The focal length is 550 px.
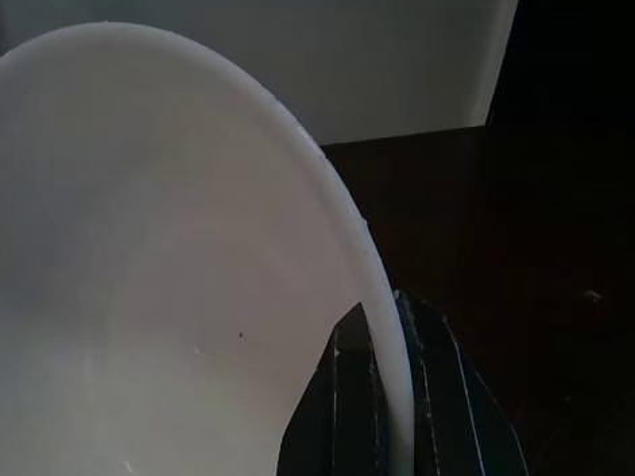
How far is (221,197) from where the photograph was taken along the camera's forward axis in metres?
0.118

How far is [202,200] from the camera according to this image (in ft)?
0.402

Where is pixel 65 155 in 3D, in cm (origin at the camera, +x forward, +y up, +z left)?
(12.7, 1.9, 5.7)

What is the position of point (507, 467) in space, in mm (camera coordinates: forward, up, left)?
(65, -28, -23)

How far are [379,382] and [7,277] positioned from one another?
0.112m

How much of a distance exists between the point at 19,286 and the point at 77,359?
0.024 m

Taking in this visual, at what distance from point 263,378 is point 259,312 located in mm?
16

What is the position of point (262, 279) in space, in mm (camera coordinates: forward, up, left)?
(119, -9, 12)

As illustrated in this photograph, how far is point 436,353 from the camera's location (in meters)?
0.078

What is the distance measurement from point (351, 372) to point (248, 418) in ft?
0.200

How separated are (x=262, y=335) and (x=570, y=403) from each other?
0.288 meters

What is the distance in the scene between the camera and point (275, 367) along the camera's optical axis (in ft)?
0.397

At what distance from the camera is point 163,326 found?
0.466 ft

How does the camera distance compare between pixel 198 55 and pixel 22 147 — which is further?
pixel 22 147

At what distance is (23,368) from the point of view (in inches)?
5.83

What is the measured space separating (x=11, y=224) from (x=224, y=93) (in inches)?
3.24

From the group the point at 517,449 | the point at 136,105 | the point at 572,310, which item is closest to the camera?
the point at 517,449

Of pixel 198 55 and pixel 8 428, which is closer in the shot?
pixel 198 55

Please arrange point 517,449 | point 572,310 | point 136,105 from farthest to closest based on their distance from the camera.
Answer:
point 572,310 > point 136,105 > point 517,449

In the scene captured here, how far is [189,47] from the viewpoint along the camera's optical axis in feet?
0.275

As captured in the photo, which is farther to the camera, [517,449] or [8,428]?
[8,428]

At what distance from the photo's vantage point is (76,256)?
144 millimetres

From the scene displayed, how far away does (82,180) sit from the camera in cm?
13.2
